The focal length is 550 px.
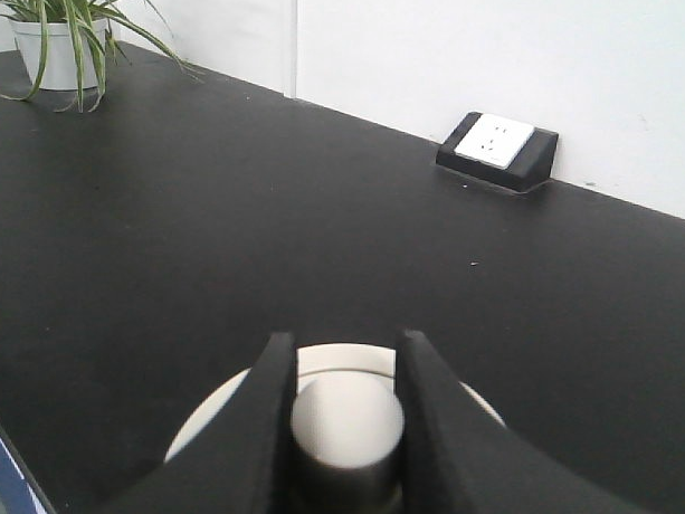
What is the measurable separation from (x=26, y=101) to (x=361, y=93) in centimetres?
63.7

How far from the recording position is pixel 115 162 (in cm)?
80.9

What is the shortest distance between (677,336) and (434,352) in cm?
49.5

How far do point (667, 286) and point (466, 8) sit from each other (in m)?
0.500

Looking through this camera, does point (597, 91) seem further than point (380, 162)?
No

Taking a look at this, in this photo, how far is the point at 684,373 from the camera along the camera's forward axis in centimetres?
46.8

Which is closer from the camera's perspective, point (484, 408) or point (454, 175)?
point (484, 408)

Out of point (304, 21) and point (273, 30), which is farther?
point (273, 30)

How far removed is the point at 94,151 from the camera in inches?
33.23

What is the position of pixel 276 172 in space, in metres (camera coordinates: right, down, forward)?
(-0.096, -0.123, 0.803)

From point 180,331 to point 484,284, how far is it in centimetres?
30.2

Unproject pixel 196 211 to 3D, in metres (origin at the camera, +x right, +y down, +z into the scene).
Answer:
(-0.181, -0.056, 0.684)

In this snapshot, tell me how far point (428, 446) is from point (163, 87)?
123.9 cm

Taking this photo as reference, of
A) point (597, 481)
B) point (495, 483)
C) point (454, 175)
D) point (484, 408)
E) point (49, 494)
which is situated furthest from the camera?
point (454, 175)

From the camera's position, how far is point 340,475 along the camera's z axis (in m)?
0.093

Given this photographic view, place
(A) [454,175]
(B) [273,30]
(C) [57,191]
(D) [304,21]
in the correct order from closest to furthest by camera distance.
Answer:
(C) [57,191] < (A) [454,175] < (D) [304,21] < (B) [273,30]

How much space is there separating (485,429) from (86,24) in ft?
3.858

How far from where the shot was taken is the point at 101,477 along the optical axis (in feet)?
1.177

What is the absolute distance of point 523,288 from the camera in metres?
0.568

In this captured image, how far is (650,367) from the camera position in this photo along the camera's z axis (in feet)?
1.552

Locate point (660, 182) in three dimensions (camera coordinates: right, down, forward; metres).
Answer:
(0.418, -0.098, 0.729)

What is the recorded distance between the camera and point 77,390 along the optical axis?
1.381 feet

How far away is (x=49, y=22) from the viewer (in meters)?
1.044
